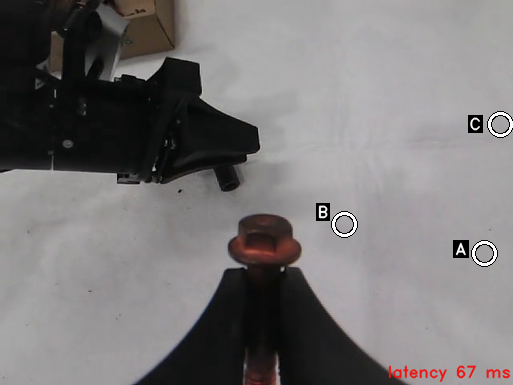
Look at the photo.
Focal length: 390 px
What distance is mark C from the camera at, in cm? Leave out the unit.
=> 33.5
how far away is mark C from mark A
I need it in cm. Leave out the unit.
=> 11.2
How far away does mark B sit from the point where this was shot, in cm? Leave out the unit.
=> 32.3
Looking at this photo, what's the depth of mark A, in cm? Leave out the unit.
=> 30.0
